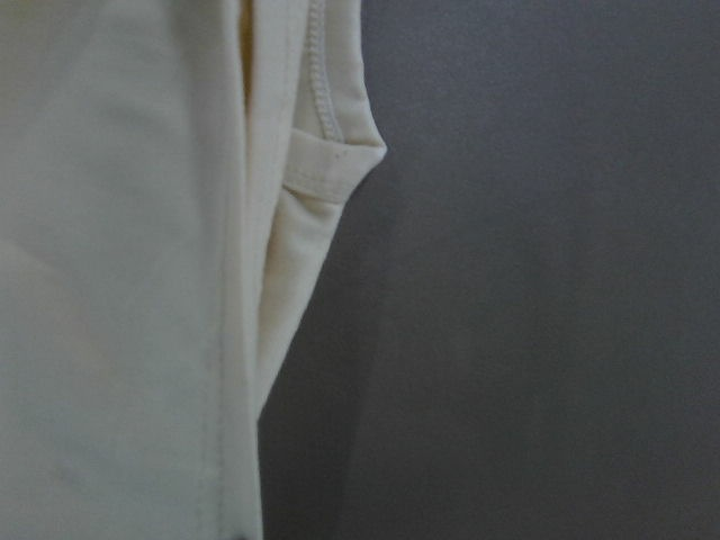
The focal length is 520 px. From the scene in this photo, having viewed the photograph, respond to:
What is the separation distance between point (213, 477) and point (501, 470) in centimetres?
8.8

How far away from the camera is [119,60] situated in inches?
5.54

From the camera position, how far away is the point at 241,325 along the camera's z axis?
13.6cm

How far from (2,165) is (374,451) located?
0.129 meters

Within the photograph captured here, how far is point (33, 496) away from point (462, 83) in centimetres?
17.1

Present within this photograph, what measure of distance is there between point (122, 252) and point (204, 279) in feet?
0.077

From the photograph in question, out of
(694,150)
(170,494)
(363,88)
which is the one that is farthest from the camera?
(694,150)

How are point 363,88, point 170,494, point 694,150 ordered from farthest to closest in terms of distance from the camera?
point 694,150 > point 363,88 > point 170,494

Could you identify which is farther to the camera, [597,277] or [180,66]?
[597,277]

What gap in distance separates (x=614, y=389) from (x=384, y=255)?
0.090 meters

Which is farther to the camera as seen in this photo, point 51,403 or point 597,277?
point 597,277

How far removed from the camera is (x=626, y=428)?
173mm

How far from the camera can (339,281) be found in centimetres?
15.7

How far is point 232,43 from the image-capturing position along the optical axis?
0.143 meters

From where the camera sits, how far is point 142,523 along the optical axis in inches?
5.31

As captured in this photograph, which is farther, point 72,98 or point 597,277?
point 597,277

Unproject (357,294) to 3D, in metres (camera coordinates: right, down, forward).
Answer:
(-0.001, 0.008, 0.157)

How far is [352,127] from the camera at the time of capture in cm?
15.5

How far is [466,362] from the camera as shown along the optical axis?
163mm

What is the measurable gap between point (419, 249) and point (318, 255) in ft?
0.105

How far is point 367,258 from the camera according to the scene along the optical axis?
0.521 ft

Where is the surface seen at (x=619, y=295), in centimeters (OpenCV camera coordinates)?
(8.7, 0.9, 17.6)

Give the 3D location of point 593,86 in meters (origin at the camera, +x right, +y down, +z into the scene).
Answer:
(0.079, -0.062, 0.178)
